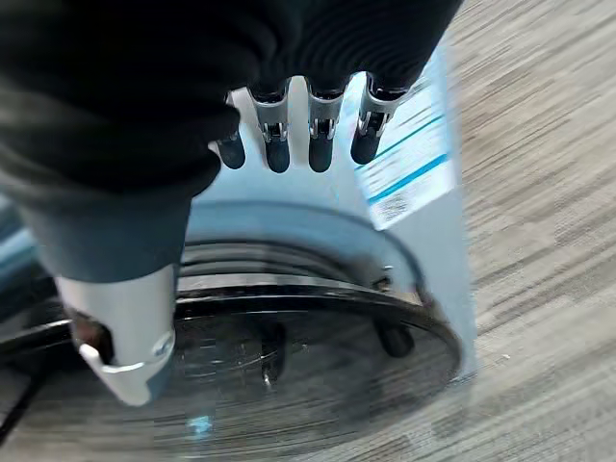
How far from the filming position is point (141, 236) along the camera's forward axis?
0.06 m

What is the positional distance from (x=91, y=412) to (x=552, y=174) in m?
1.01

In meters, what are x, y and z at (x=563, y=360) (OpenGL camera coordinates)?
(0.496, -0.210, -0.554)

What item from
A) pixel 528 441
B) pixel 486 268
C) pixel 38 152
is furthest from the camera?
pixel 486 268

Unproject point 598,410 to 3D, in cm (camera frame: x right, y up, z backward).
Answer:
(51.0, -27.5, -49.6)

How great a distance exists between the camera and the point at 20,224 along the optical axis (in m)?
0.15

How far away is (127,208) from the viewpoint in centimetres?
5.1

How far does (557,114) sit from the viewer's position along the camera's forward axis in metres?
0.85

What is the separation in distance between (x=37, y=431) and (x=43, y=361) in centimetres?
10.9

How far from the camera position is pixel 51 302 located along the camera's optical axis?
0.18 metres

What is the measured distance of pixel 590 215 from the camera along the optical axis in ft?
2.20

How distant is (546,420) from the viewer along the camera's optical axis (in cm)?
51.9

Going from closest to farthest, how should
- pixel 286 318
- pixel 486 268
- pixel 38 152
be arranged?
pixel 38 152, pixel 286 318, pixel 486 268

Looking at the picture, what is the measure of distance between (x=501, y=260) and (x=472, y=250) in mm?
64

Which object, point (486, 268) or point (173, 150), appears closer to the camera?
point (173, 150)

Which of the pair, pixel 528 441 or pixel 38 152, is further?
pixel 528 441

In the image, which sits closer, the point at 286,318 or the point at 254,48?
the point at 254,48

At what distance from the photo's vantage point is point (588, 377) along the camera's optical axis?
0.53m

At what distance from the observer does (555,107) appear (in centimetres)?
86.9

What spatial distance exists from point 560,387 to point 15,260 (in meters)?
0.77

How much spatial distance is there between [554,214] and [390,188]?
0.75m

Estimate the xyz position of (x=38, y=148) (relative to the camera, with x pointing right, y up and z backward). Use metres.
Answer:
(-0.036, 0.014, -0.043)
